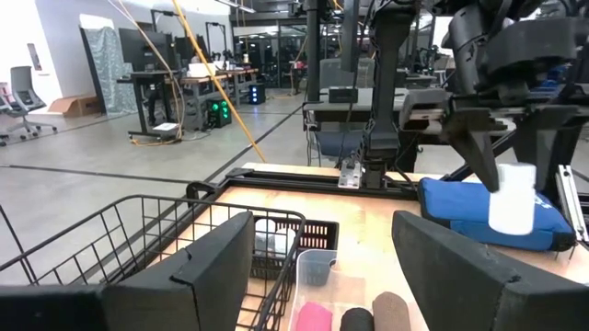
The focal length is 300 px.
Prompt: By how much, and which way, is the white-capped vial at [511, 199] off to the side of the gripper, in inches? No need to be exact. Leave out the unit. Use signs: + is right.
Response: 7

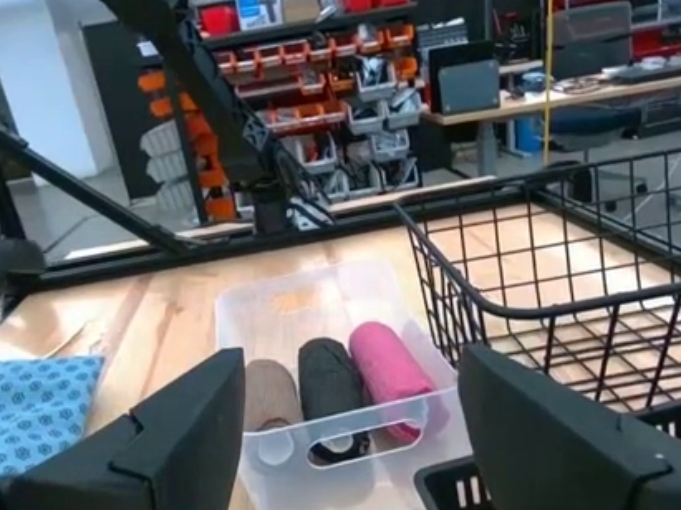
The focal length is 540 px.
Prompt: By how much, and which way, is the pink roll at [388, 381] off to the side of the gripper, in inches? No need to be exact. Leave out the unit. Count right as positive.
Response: 2

